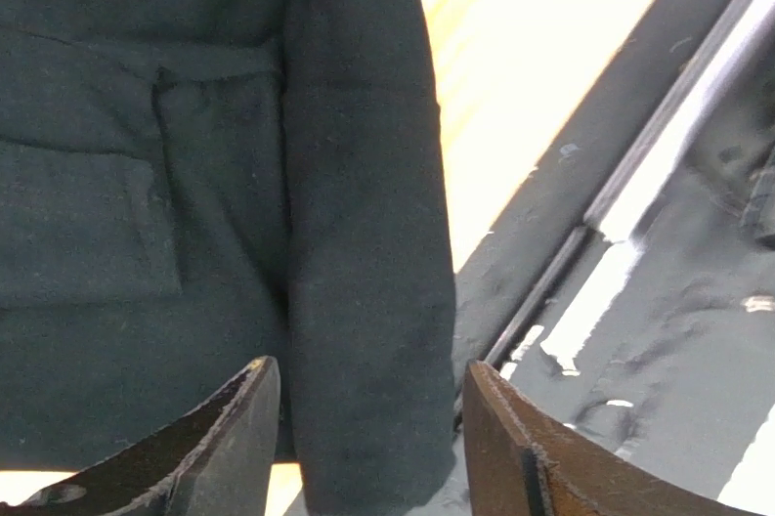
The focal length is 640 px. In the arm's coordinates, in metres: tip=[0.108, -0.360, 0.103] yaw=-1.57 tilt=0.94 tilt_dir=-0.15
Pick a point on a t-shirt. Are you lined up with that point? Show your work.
T-shirt: pixel (34, 236)
Going straight down, the gripper lands at: (338, 365)
Gap right in the image ≈ -0.099 m
Gap up in the image ≈ 0.042 m
Image right, in the arm's axes = (cos(yaw), sin(yaw)) = (cos(-1.57), sin(-1.57)) = (0.001, -1.000)
Image up, in the arm's axes = (-sin(yaw), cos(yaw)) = (1.000, 0.001)
Move = gap right × image right + gap up × image up = -0.099 × (0.001, -1.000) + 0.042 × (1.000, 0.001) = (0.042, 0.099) m
Target = tip + move = (0.108, -0.360) + (0.042, 0.099) = (0.150, -0.261) m
Distance to move = √(0.042² + 0.099²) = 0.108 m
Lined up (within 0.02 m)? 0.108 ≥ 0.02, so no
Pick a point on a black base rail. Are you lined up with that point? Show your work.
Black base rail: pixel (680, 322)
Going straight down, the gripper lands at: (338, 365)
Gap right in the image ≈ 0.153 m
Gap up in the image ≈ 0.016 m
Image right, in the arm's axes = (cos(yaw), sin(yaw)) = (cos(-1.57), sin(-1.57)) = (0.001, -1.000)
Image up, in the arm's axes = (-sin(yaw), cos(yaw)) = (1.000, 0.001)
Move = gap right × image right + gap up × image up = 0.153 × (0.001, -1.000) + 0.016 × (1.000, 0.001) = (0.016, -0.153) m
Target = tip + move = (0.108, -0.360) + (0.016, -0.153) = (0.124, -0.513) m
Distance to move = √(0.016² + (-0.153)²) = 0.154 m
Lined up (within 0.02 m)? 0.154 ≥ 0.02, so no
